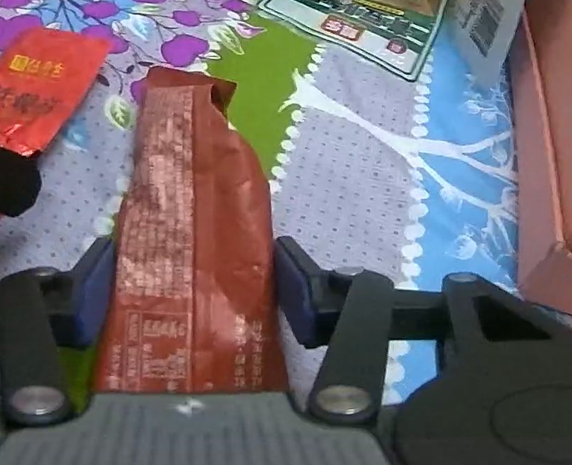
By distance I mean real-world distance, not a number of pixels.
| dist point 396,44 to point 276,272 | 19.4 cm. |
| point 405,222 z distance from camera | 20.7 cm. |
| point 189,356 vs point 450,247 nearer | Point 189,356. |
| dist point 189,356 to point 360,219 | 10.7 cm. |
| point 180,154 z distance from camera | 14.5 cm. |
| depth margin point 396,44 over point 360,219 | 7.2 cm. |
